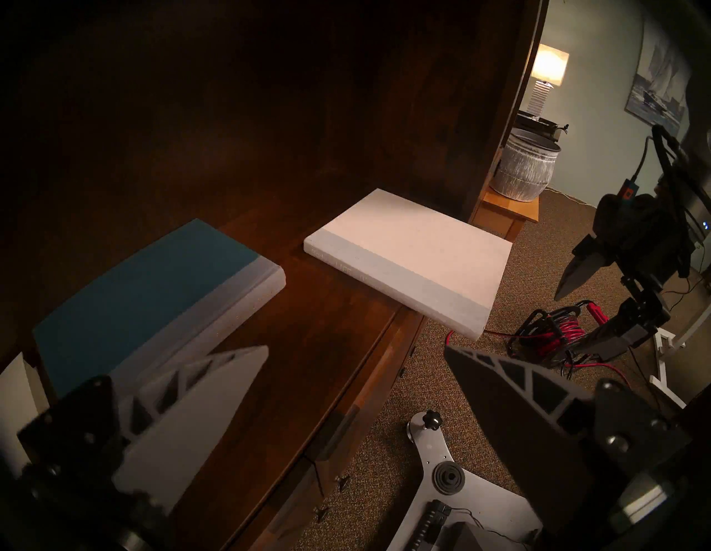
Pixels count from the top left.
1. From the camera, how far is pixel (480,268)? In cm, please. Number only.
34.1
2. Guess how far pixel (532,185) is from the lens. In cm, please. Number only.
113.2
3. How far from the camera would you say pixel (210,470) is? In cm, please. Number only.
18.0
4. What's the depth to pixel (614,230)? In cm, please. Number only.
20.2
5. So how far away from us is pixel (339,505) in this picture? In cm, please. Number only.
73.1
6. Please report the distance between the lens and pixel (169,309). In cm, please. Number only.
24.2
